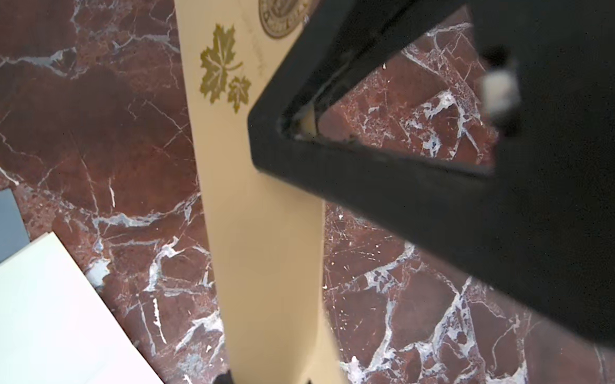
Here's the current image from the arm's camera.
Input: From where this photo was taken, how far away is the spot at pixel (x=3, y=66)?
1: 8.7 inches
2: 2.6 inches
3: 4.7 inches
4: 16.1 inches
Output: 1
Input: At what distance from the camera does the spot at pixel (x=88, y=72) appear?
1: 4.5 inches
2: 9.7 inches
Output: 2
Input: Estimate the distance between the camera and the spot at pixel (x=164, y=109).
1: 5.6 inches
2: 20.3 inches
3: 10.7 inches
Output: 3
